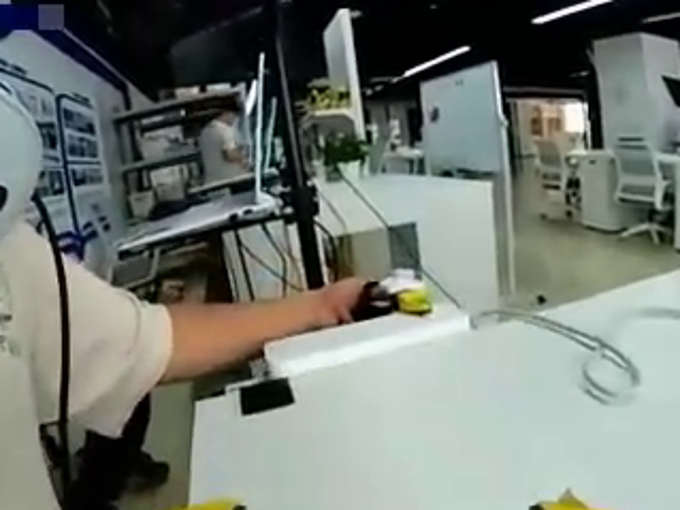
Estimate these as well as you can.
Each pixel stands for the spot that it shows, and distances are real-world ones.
### How far do you reckon the point at (640, 237) is from the point at (386, 466)? Tell me briefly.
~4.2 m

### Is the distance from the camera to the point at (96, 259) smaller than the distance from the camera to the point at (459, 272)? (Y/N)
N.

### Can you tell how far the point at (386, 466) is from the camera? Answer in a sentence.
The point at (386, 466) sits about 0.3 m away.

### Determine whether the point at (640, 237) is positioned at a distance of less than 2 m from the camera. (Y/N)
N.

### How far is the point at (60, 112) located from the point at (96, 259)? Tell me briefly.
Straight line: 1.2 m.

### In this picture, how far from the camera is the point at (282, 272)? Tell me briefly.
About 1.8 m.

### Find the real distance, not the image one, between the point at (459, 272) and the point at (282, 272). Tell me briefly.
0.8 m or so.

